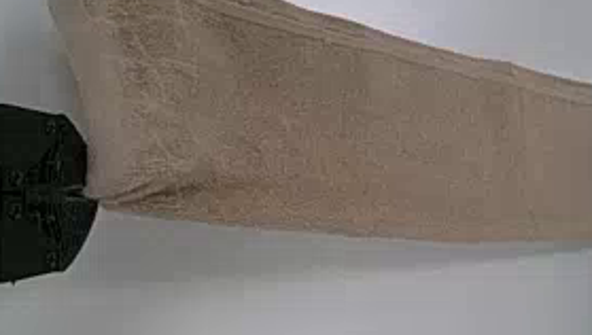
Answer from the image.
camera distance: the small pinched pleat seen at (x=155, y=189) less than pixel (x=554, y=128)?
yes

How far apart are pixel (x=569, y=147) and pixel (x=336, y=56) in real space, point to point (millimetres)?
298

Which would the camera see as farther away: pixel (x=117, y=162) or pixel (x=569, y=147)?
pixel (x=569, y=147)

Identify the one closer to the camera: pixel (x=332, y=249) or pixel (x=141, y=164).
pixel (x=141, y=164)

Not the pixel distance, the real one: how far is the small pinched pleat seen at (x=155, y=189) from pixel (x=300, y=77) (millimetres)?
129

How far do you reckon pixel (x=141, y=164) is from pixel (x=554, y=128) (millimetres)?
416

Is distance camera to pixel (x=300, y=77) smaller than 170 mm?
no

